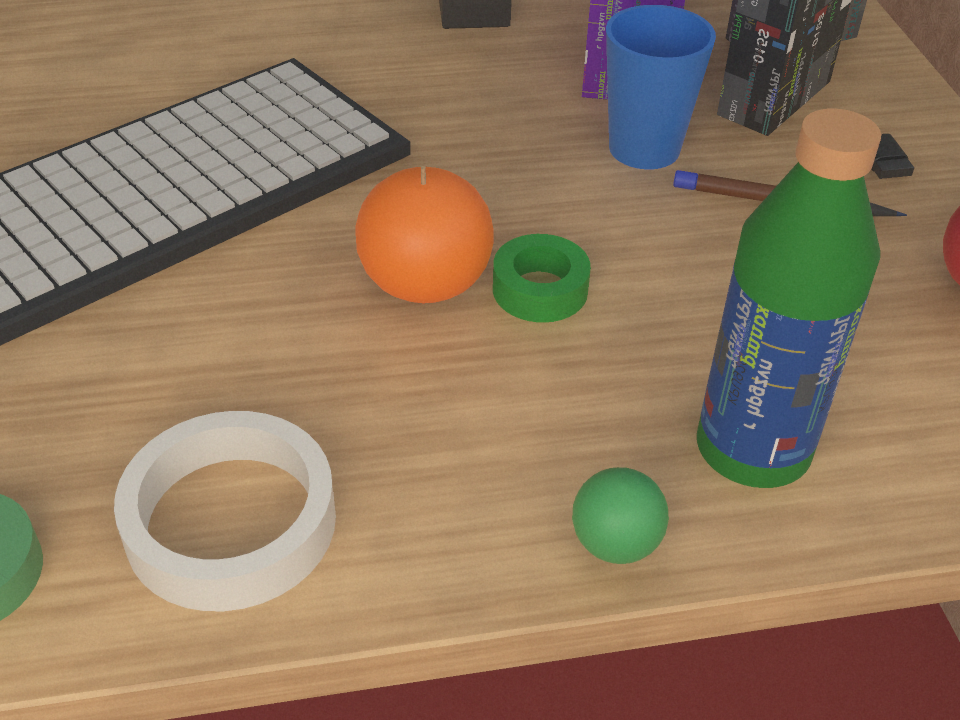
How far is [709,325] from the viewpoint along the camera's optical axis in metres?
0.642

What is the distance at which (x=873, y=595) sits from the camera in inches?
21.02

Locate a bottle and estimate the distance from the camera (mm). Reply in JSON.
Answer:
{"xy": [793, 307], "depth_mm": 481}

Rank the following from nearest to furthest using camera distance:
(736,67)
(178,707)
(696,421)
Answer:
(178,707)
(696,421)
(736,67)

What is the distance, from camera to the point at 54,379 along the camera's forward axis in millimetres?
604

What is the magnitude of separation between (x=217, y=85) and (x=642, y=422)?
40.6 centimetres

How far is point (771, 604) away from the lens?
0.523 meters

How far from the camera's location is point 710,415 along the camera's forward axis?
1.822 feet

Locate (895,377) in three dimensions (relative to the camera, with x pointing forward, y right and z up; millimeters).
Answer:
(616, 219, -9)

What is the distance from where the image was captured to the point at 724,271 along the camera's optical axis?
67.5 centimetres

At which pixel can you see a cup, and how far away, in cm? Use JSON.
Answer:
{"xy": [652, 82], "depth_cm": 69.2}

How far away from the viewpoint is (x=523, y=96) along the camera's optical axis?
80.3 cm

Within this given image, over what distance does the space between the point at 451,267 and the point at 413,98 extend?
9.11 inches

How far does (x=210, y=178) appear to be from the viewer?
0.704 m

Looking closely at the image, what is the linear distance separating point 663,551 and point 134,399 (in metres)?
0.276

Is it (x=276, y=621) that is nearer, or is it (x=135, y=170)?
(x=276, y=621)

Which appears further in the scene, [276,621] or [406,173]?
[406,173]

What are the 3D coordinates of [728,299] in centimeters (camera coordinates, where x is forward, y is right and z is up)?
(51.5, 11.0, 2.7)

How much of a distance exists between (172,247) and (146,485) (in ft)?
0.583
